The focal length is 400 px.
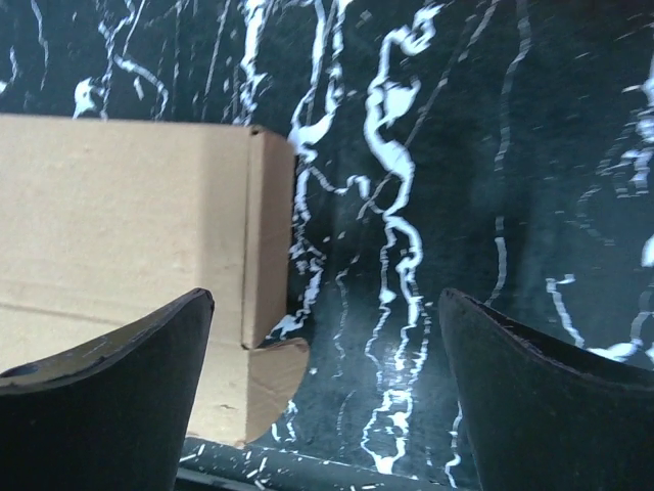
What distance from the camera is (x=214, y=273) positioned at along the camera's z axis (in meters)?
0.169

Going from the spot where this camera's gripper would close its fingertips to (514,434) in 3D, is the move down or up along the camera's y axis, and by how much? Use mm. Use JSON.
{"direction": "down", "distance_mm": 23}

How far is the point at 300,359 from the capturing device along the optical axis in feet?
0.646

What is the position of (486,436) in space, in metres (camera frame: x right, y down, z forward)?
(0.042, 0.050, 0.106)

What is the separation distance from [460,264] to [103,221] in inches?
6.62

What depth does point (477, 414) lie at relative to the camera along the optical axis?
4.44 inches

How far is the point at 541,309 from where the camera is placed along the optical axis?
19.6 cm

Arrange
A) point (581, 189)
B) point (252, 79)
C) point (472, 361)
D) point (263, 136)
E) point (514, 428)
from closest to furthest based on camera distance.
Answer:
point (514, 428) < point (472, 361) < point (263, 136) < point (581, 189) < point (252, 79)

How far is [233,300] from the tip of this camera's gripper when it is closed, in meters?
0.044

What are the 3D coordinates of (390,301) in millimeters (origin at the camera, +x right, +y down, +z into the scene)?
(31, 27, 209)

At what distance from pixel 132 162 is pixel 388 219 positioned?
0.397 feet

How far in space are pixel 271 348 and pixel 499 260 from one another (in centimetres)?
11.7

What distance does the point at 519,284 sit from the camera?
196 millimetres

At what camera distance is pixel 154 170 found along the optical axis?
0.551 ft

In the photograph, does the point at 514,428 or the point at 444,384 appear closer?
the point at 514,428

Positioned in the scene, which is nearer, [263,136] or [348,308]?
[263,136]

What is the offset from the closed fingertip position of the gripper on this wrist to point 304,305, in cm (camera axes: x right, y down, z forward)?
(-1.3, 1.1, 6.9)

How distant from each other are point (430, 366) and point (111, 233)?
0.168 metres

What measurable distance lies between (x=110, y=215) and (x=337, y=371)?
0.137 m

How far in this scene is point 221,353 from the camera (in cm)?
17.4

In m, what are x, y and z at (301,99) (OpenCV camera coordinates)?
(-0.015, -0.076, 0.204)

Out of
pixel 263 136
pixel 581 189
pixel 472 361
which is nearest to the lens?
pixel 472 361

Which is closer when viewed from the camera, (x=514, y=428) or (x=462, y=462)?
(x=514, y=428)

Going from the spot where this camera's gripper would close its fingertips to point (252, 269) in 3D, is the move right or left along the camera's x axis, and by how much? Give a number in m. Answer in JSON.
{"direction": "left", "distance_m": 0.030}

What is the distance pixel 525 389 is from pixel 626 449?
0.087 ft

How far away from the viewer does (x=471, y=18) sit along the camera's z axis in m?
0.184

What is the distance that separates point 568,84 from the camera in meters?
0.180
